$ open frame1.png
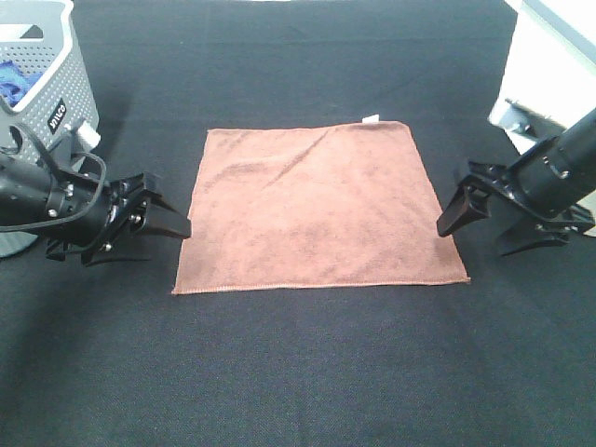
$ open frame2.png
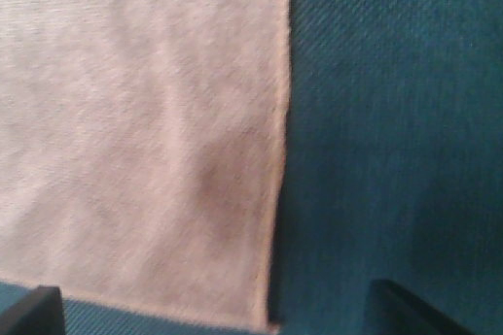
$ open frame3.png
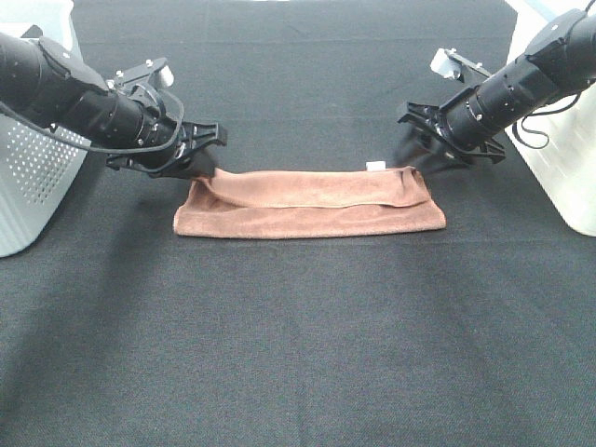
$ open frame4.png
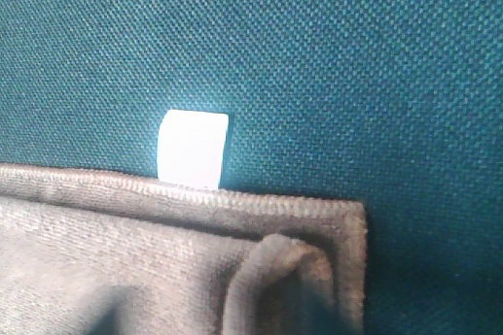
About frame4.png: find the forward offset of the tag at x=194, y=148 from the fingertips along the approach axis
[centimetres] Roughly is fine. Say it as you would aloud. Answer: Five centimetres.
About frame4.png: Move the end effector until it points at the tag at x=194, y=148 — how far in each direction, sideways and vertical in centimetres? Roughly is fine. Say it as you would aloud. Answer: Zero centimetres to the left; three centimetres up.
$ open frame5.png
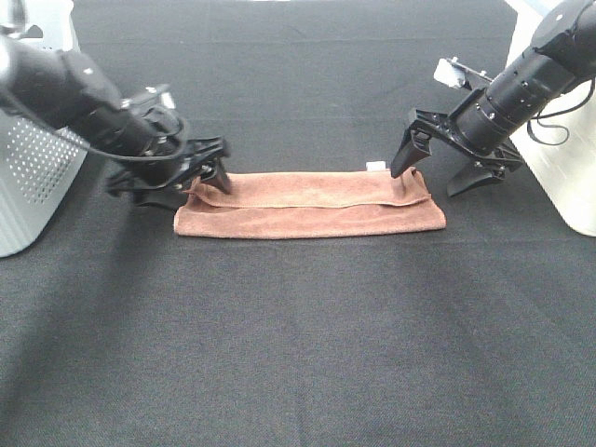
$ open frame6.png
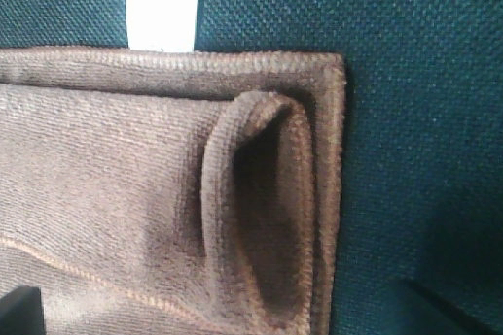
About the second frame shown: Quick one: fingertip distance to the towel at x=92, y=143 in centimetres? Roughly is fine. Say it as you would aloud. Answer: Nine centimetres.
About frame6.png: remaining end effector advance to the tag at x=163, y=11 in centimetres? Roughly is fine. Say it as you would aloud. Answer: Six centimetres.
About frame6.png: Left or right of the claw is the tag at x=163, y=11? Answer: Left.
